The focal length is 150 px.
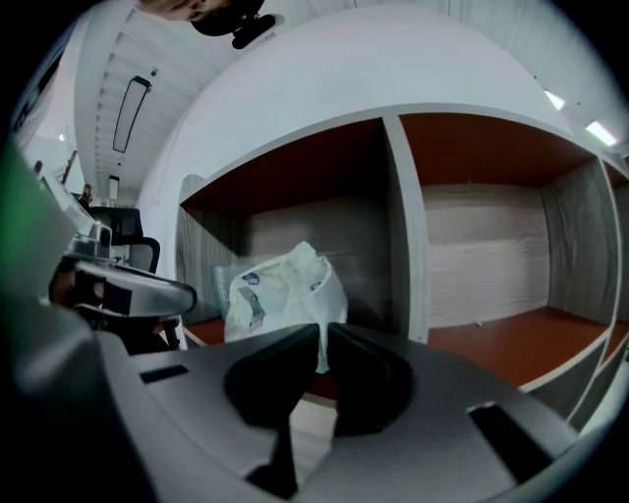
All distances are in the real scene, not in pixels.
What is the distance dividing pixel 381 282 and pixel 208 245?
0.299 m

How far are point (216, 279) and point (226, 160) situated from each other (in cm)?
32.9

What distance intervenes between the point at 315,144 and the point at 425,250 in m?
0.110

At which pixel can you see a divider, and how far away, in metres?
(408, 235), 0.072 metres

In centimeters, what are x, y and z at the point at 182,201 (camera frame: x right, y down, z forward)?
(-21.5, -7.6, 18.1)

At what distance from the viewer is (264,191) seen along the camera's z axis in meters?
0.186

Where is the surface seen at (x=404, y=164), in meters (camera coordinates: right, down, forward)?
(0.051, -0.050, 0.072)

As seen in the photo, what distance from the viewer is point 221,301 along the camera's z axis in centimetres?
21.0

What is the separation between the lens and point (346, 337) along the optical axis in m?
0.089

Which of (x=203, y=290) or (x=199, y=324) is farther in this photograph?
(x=203, y=290)

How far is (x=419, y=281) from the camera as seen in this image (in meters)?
0.069

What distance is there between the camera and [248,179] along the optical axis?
15.1 centimetres

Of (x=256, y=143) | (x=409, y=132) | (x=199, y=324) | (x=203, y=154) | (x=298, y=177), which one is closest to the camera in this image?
(x=409, y=132)

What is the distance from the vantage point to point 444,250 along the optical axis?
161 millimetres

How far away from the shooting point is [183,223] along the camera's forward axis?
0.194 metres

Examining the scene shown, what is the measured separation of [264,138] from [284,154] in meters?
0.253

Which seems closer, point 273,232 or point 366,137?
point 366,137

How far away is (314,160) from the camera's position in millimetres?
127
